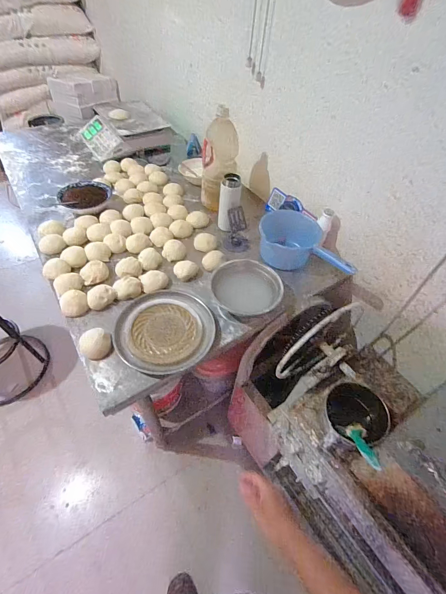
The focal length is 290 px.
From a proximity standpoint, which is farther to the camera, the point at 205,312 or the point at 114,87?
the point at 114,87

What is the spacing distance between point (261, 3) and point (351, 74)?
36.1 centimetres

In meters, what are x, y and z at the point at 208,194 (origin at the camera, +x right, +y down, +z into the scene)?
(-0.054, -0.374, 1.051)

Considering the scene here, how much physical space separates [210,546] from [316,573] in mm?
889

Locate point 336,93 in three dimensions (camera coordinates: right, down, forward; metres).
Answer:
(0.296, -0.531, 0.754)

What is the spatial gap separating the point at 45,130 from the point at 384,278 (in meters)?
1.688

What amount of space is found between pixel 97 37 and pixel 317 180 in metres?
2.193

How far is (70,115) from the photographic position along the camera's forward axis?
1878mm

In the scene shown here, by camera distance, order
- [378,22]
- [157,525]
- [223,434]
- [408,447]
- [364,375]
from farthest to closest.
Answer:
[223,434], [157,525], [364,375], [378,22], [408,447]

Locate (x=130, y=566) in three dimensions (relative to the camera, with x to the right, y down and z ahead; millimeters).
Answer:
(-331, 963, 1034)

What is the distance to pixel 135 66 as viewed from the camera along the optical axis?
2.194m

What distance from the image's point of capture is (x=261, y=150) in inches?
41.52

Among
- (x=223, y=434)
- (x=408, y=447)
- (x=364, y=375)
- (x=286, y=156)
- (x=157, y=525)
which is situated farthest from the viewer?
(x=223, y=434)

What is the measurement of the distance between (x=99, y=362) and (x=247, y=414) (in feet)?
1.973

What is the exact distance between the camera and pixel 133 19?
2.007 m

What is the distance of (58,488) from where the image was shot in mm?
1153

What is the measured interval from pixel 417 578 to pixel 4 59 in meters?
3.101

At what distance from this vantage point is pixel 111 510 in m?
1.121

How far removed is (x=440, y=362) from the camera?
0.801 metres

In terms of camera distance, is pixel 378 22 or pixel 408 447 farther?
pixel 378 22

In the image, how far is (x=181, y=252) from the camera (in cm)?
91.0

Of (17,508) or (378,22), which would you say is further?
(17,508)

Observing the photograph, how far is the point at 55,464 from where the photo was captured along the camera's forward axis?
1.211 meters
